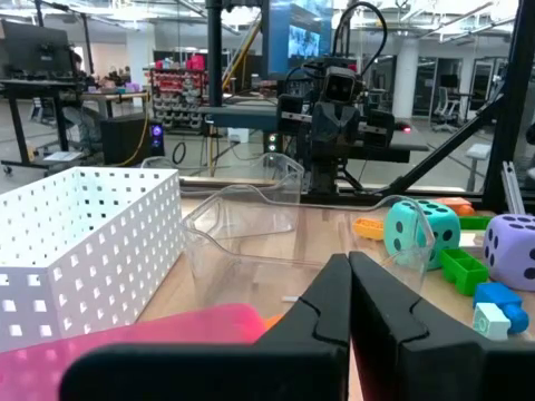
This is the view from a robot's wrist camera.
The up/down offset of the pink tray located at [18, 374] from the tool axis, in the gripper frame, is 5.4 in down.
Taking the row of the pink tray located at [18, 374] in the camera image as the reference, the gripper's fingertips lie above it.
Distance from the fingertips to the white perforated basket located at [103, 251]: 11.0 in.
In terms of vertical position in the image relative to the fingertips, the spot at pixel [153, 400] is further down.
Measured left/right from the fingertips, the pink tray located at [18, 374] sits 8.3 in to the left.
